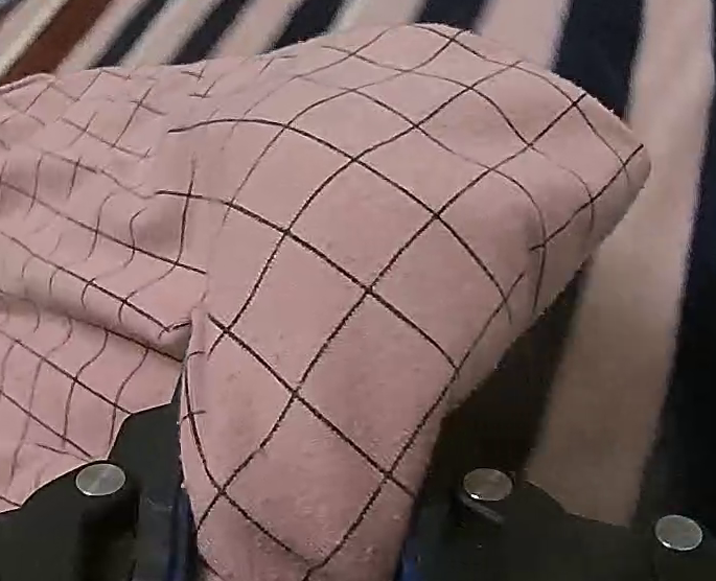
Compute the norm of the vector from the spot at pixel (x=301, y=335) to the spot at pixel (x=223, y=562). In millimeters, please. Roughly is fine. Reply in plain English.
Measured in 3D, the distance from the spot at pixel (x=301, y=335) to the spot at pixel (x=223, y=562) is 32 mm.
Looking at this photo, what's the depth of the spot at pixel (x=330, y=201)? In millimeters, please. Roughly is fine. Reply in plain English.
The range from the camera to the spot at pixel (x=330, y=201) is 94 mm.
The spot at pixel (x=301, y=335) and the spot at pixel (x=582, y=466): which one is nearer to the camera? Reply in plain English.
The nearer to the camera, of the spot at pixel (x=301, y=335) and the spot at pixel (x=582, y=466), is the spot at pixel (x=301, y=335).
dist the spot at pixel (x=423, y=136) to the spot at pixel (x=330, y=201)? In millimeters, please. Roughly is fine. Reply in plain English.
From the spot at pixel (x=423, y=136) to the spot at pixel (x=330, y=201) it is 20 mm.
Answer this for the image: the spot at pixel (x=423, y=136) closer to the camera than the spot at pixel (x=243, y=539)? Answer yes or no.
No
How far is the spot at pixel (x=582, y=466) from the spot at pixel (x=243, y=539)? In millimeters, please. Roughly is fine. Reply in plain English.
Measured point to point, the spot at pixel (x=582, y=466) and the spot at pixel (x=243, y=539) are 109 mm apart.
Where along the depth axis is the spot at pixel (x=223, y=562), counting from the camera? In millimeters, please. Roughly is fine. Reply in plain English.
By my estimate, the spot at pixel (x=223, y=562) is 75 mm from the camera.
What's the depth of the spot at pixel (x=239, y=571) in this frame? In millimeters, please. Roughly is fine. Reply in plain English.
The spot at pixel (x=239, y=571) sits 74 mm from the camera.
